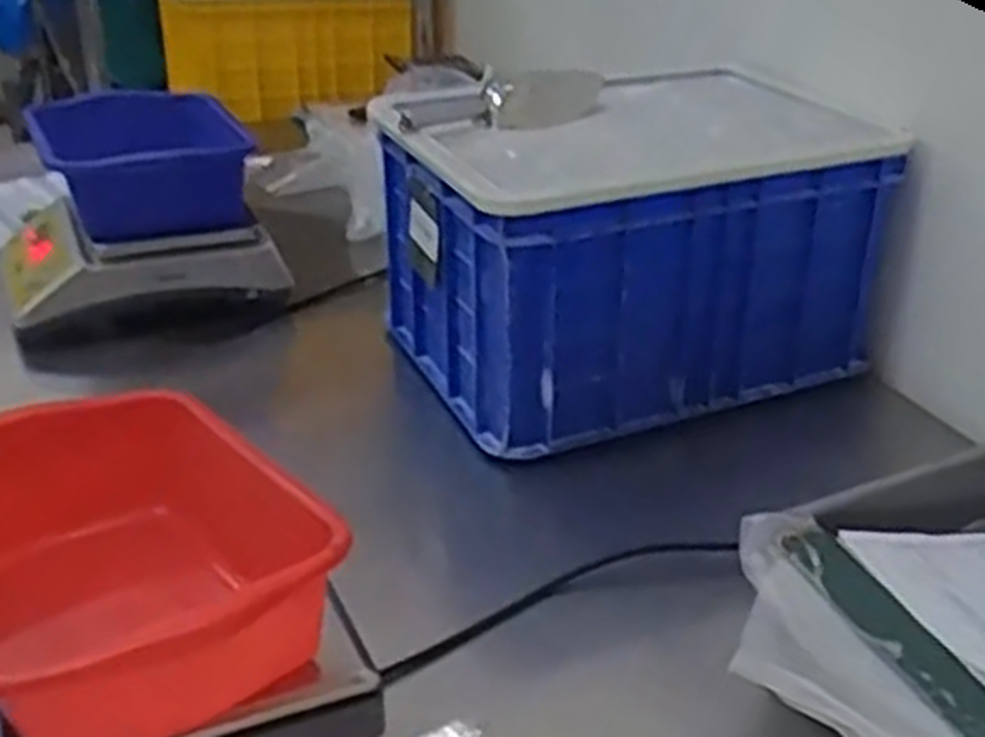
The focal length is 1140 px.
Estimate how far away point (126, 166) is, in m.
1.284
